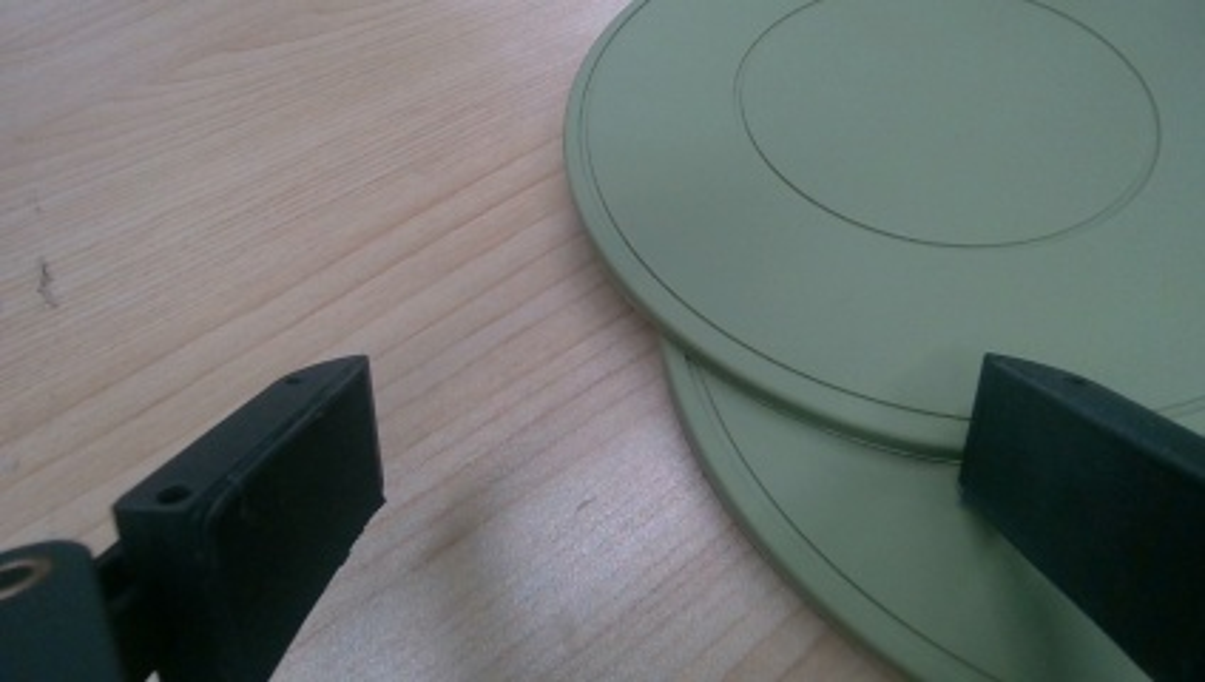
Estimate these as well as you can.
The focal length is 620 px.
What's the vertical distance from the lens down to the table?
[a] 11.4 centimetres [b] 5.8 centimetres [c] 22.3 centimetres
a
